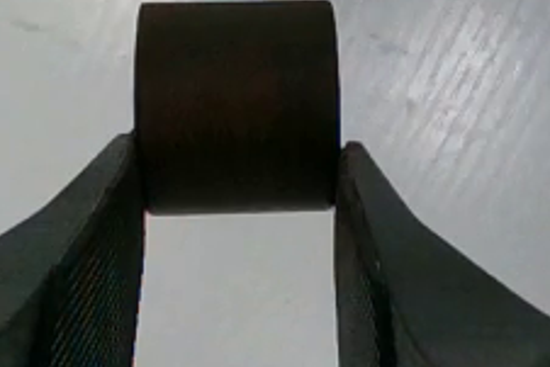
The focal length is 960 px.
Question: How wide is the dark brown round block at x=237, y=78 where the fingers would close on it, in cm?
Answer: 3.1 cm.

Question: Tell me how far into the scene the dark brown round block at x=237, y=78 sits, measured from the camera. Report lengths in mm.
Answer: 145 mm.

